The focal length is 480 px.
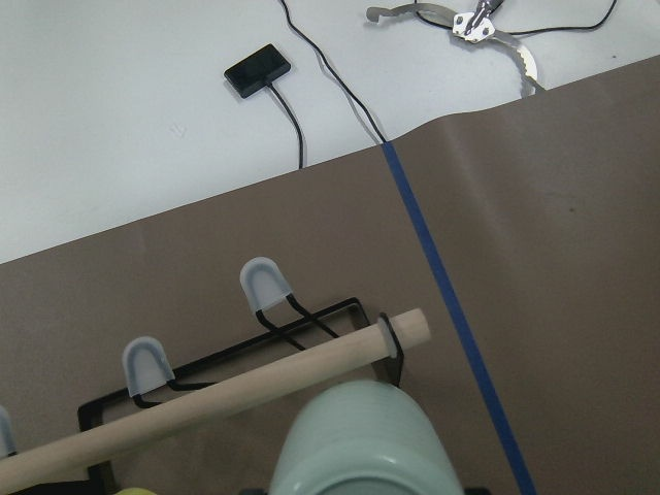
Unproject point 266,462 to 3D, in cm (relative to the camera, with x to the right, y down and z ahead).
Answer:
(-4.5, 15.2, 34.1)

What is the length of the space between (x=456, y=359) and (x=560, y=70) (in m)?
0.381

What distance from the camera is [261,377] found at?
0.186 meters

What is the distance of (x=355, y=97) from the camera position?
1.854 ft

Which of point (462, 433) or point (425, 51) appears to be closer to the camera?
point (462, 433)

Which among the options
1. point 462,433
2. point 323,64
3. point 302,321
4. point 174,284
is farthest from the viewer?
point 323,64

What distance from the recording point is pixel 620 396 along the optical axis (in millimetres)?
335

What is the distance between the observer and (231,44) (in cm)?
59.7

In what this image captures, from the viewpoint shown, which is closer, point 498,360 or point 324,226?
point 498,360

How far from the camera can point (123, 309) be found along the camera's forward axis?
0.396m

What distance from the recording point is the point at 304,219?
409 millimetres

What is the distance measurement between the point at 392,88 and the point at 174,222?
299mm

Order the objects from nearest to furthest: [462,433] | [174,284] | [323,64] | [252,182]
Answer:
[462,433] → [174,284] → [252,182] → [323,64]

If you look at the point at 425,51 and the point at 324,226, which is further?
the point at 425,51

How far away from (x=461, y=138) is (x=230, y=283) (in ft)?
0.769

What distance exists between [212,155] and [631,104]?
423 millimetres

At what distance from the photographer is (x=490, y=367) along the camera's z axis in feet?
1.150

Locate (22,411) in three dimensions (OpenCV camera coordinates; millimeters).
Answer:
(-242, 128, 374)

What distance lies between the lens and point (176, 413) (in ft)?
0.606

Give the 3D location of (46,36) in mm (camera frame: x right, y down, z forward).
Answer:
(-358, -270, 603)

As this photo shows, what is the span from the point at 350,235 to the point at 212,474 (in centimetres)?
20.8

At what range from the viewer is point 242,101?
58.0 cm

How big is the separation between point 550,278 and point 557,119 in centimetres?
14.9
